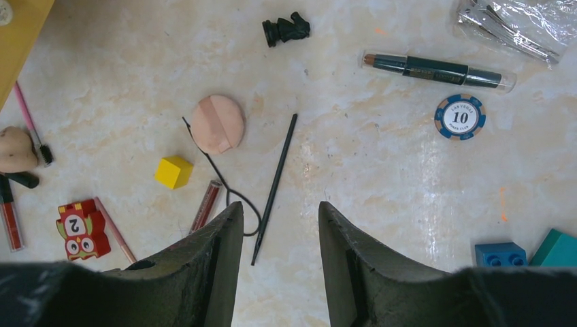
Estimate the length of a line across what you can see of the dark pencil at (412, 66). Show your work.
Actual size ≈ 11.3 cm
Edges: (363, 58), (502, 81)
Size in the image = √((502 - 363)² + (81 - 58)²) = 141 px
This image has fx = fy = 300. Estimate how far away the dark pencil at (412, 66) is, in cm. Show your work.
Depth = focal length × actual size / size in the image = 300 × 11.3 / 141 = 24.0 cm
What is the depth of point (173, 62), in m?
0.31
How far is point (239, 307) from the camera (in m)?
0.33
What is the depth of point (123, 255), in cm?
35.8
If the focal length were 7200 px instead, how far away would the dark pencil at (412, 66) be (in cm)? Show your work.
Depth = focal length × actual size / size in the image = 7200 × 11.3 / 141 = 577.0 cm
